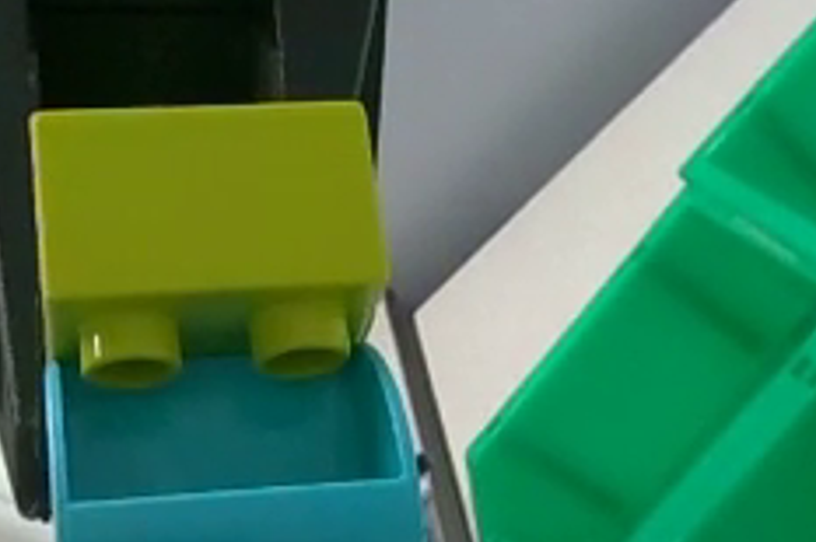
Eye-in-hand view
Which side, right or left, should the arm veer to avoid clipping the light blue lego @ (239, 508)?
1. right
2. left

1

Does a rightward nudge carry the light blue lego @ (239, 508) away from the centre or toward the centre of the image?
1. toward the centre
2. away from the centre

1

